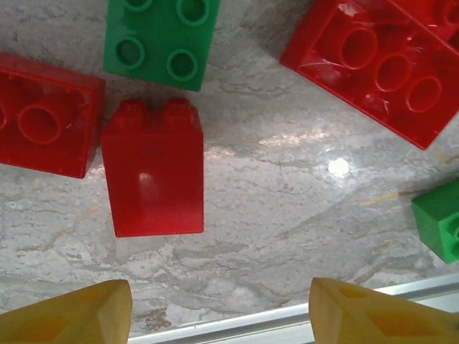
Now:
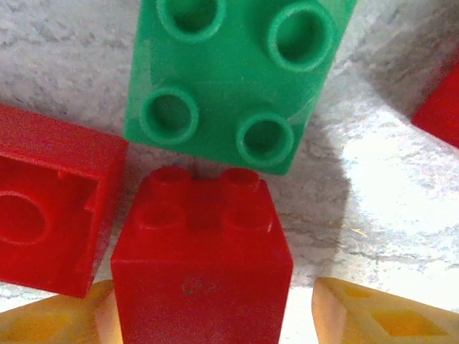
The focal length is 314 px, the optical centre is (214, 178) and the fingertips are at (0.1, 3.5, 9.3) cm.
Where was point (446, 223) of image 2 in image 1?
[320, 135]
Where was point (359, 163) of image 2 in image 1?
[256, 94]
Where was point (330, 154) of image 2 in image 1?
[237, 88]
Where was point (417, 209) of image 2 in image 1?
[299, 126]
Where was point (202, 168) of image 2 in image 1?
[153, 102]
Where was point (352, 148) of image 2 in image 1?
[250, 83]
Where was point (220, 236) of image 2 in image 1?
[163, 125]
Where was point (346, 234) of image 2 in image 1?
[256, 146]
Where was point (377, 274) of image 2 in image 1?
[282, 176]
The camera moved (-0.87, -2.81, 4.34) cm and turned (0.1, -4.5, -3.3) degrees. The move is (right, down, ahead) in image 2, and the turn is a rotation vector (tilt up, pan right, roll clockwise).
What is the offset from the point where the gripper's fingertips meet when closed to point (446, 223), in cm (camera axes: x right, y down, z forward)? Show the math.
Match in image 1: (320, 135)
Lens distortion: small
With the camera's turn undone = (320, 135) rotated by (-0.1, 4.5, 3.3) degrees = (351, 141)
Parallax in x = 351 - 446 = -95 px
Pixels from centre = 351 - 214 = 137 px
Depth = (focal length * move right - pixels from centre * move ahead) / parallax = (314 * (-0.87) - 137 * 4.34) / (-95) = (-273.18 - 594.58) / (-95) = -867.76 / (-95) = 9.1 cm
Right of the camera = (x - centre x) * depth / focal length = (446 - 214) * 9.1 / 314 = 6.7 cm
Down from the camera = (y - centre y) * depth / focal length = (223 - 178) * 9.1 / 314 = 1.3 cm
From the fingertips = (right, down, depth) - fingertips = (6.7, 1.3, 9.1) - (0.1, 3.5, 9.3) = (6.6, -2.2, -0.2) cm
If I closed now, would that point be between the fingertips? no
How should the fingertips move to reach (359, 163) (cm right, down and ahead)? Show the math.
Match in image 1: (256, 94)
Lens distortion: small
With the camera's turn undone = (256, 94) rotated by (-0.1, 4.5, 3.3) degrees = (286, 97)
Parallax in x = 286 - 359 = -73 px
Pixels from centre = 286 - 214 = 72 px
Depth = (focal length * move right - pixels from centre * move ahead) / parallax = (314 * (-0.87) - 72 * 4.34) / (-73) = (-273.18 - 312.48) / (-73) = -585.66 / (-73) = 8.0 cm
Right of the camera = (x - centre x) * depth / focal length = (359 - 214) * 8.0 / 314 = 3.7 cm
Down from the camera = (y - centre y) * depth / focal length = (163 - 178) * 8.0 / 314 = -0.4 cm
From the fingertips = (right, down, depth) - fingertips = (3.7, -0.4, 8.0) - (0.1, 3.5, 9.3) = (3.6, -3.9, -1.3) cm
If I closed now, would that point be between the fingertips? no
